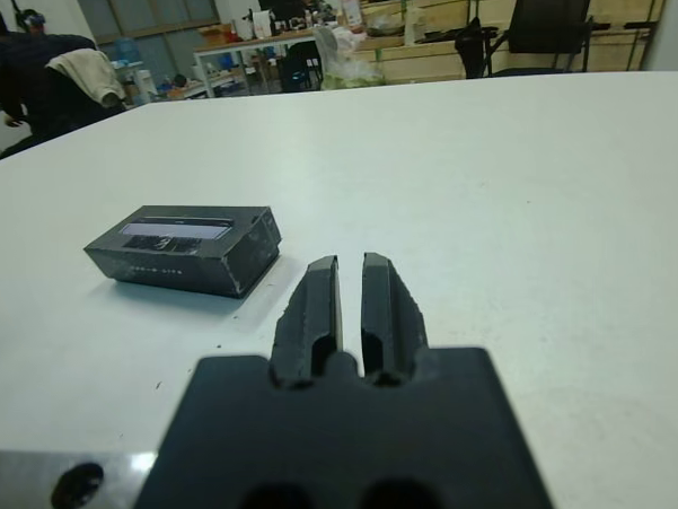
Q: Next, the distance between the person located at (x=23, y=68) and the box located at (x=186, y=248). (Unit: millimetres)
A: Straight line: 2103 millimetres.
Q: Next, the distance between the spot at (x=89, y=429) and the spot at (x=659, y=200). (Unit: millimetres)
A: Straight line: 346 millimetres.
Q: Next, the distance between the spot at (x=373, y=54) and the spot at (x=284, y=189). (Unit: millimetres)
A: Straight line: 2540 millimetres.
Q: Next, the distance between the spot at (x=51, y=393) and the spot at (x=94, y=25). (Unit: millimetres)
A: Straight line: 4786 millimetres.
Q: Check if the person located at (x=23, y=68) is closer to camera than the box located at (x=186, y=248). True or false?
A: False
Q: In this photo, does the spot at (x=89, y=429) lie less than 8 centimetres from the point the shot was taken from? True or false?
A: False
